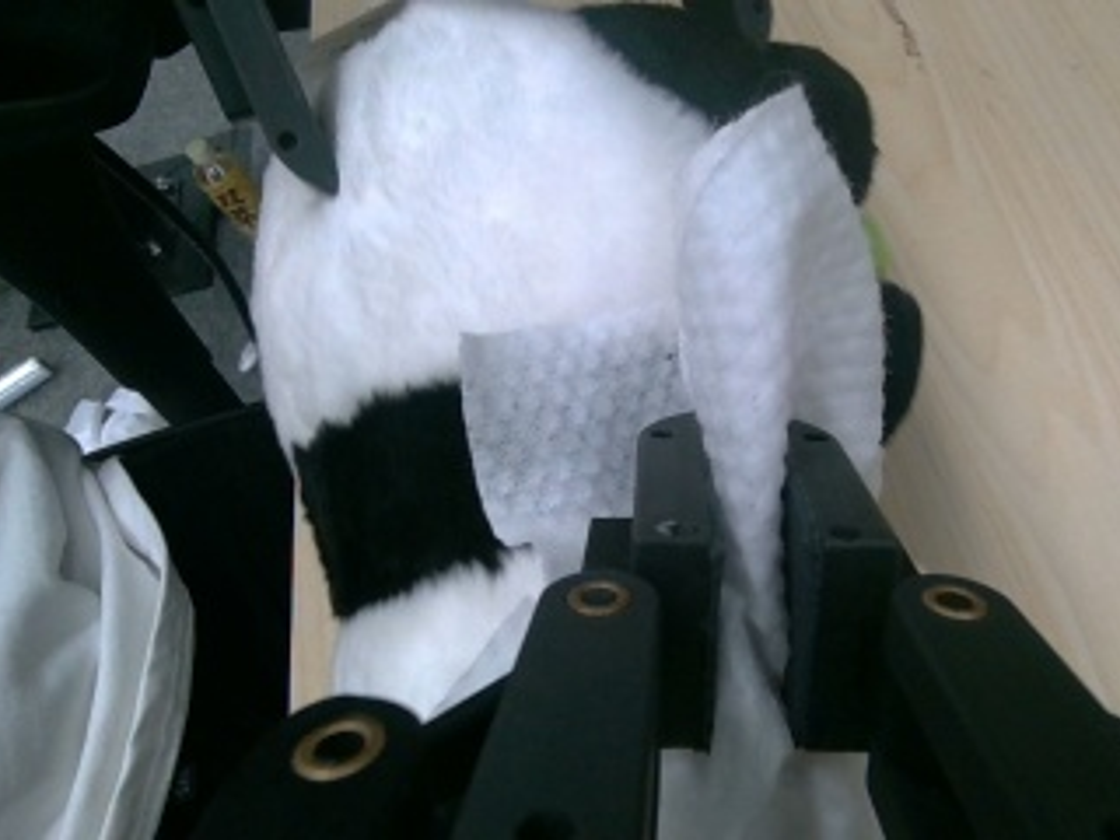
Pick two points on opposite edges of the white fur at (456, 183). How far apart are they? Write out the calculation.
Actual span ≈ 8.2 cm
Edge pixels: (257, 263), (669, 98)
Span in pixels = √((669 - 257)² + (263 - 98)²) = 444 px
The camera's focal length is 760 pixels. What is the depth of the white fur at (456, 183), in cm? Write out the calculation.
Depth = focal length × actual span / span in pixels = 760 × 8.2 / 444 = 14.0 cm
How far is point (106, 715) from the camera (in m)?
0.288
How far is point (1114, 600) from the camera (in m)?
0.207
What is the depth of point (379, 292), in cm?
13.4
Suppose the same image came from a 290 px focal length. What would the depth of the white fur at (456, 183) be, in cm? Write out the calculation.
Depth = focal length × actual span / span in pixels = 290 × 8.2 / 444 = 5.4 cm
